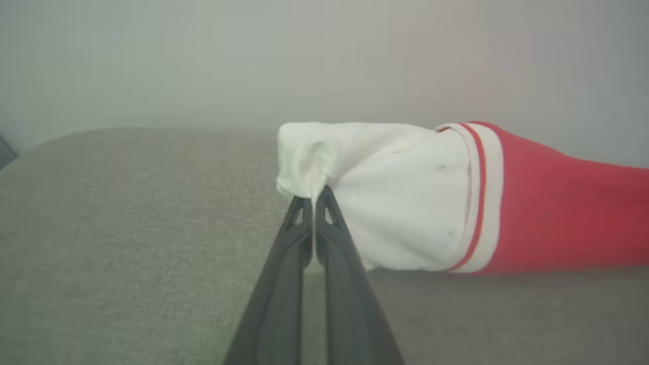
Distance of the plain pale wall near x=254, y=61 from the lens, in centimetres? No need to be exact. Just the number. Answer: 37
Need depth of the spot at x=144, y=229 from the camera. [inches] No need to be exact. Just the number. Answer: 7
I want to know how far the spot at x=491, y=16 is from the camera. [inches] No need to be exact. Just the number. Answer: 12
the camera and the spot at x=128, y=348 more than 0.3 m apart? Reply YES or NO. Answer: NO
